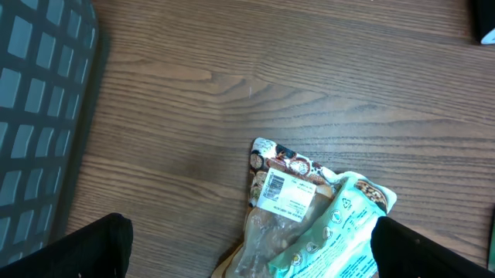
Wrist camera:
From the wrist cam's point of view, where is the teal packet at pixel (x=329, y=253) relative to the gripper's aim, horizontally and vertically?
7.2 cm to the right, 11.6 cm down
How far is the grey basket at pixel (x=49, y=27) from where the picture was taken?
18.9 cm
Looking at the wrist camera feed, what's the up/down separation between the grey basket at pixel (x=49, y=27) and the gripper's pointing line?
6.6 cm up
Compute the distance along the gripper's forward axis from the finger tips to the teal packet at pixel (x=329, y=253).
8.4 cm
